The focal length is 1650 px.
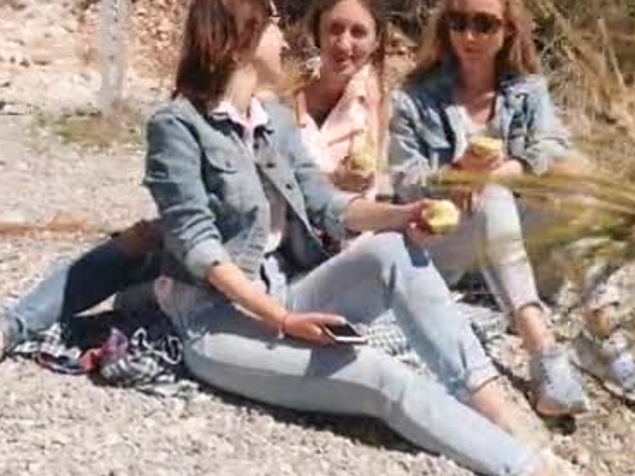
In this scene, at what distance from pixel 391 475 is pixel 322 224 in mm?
677

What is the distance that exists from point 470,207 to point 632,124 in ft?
6.43

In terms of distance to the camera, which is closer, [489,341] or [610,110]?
[610,110]

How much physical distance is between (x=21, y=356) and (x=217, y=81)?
85cm

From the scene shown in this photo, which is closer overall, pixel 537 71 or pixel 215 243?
pixel 215 243

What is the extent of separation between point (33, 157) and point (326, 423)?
13.1ft

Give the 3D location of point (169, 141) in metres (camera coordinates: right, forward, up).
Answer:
(-0.32, 3.54, 0.21)

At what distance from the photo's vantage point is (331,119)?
4.17 m

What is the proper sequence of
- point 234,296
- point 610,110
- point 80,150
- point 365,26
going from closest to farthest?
point 610,110 → point 234,296 → point 365,26 → point 80,150

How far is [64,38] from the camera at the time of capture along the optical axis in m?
11.2

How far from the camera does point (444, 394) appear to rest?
348 cm

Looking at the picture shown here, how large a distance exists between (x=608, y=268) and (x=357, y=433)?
200cm

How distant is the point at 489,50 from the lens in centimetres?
407

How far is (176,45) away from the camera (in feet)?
37.3

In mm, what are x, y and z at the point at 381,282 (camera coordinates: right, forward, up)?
(138, 3595, -97)

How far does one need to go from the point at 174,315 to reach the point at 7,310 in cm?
49

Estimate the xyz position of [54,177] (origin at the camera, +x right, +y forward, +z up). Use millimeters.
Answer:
(-1103, 6878, 252)

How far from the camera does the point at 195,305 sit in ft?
11.9

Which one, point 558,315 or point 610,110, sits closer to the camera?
point 610,110

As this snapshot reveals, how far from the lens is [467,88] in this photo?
418 centimetres

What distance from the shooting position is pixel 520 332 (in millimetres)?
3892

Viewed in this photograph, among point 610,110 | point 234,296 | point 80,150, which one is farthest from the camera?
point 80,150

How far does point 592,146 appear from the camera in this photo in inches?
65.9
